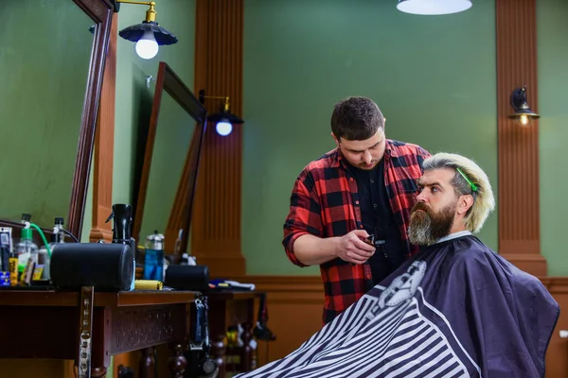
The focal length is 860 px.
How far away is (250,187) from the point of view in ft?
20.5

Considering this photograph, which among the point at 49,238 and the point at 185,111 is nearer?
the point at 49,238

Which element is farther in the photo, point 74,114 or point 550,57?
point 550,57

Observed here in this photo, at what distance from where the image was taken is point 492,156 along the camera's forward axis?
20.5 ft

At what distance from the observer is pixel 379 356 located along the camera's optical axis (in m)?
2.47

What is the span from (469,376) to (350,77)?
4141 millimetres

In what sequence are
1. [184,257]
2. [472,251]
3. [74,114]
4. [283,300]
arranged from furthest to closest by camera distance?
[283,300] → [184,257] → [74,114] → [472,251]

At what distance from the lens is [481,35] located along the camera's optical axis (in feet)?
20.9

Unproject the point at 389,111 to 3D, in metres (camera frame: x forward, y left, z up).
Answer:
(6.30, -0.77, 0.56)

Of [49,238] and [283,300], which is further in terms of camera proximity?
[283,300]

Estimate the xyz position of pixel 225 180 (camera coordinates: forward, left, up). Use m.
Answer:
(6.21, 0.42, 0.06)

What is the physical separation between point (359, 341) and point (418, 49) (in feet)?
13.3

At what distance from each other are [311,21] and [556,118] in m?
1.92

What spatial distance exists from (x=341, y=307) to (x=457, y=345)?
22.0 inches

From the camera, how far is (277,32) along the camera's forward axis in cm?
636

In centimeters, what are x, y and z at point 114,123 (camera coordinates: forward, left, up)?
(388, 76, 30)

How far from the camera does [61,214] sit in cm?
315

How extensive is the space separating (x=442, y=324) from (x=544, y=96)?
415 centimetres

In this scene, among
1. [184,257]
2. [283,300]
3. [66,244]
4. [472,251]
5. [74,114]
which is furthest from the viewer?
[283,300]

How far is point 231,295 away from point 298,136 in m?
2.27

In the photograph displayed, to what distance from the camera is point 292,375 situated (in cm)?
241

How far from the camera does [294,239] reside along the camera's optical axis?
2.94 m

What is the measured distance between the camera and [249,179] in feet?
20.5
